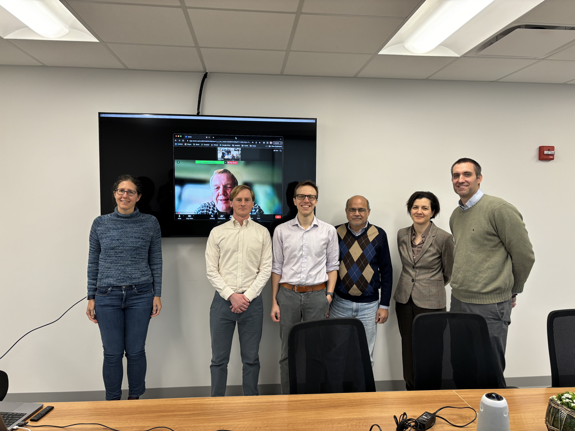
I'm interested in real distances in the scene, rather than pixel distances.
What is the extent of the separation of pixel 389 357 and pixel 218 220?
6.80 ft

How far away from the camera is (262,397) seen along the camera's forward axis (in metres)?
1.44

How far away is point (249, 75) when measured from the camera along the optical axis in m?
3.09

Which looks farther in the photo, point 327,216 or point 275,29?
point 327,216

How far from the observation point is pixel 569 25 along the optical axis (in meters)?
2.26

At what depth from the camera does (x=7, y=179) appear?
291 centimetres

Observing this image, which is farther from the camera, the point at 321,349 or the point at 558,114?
the point at 558,114

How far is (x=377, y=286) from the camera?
281cm

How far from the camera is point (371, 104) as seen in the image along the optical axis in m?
3.21

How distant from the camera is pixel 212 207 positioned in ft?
9.68

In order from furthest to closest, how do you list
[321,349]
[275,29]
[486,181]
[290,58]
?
[486,181]
[290,58]
[275,29]
[321,349]

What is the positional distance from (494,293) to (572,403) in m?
1.36

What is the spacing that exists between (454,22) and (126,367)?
374 cm

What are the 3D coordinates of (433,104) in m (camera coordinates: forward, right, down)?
(3.27, 1.40, -1.07)

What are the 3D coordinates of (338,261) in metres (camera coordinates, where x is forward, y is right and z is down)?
(2.79, 0.42, 0.38)

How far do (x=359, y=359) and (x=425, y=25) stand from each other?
2.23 metres

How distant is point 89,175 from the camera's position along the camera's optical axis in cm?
297

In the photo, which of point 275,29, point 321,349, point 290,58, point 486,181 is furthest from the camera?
point 486,181

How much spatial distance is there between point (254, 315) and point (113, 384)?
1.17 m

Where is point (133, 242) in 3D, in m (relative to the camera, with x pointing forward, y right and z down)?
(2.57, -1.17, 0.20)

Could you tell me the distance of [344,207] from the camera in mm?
3193

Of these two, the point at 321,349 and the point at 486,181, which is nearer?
the point at 321,349

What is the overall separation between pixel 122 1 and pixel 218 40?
0.65m
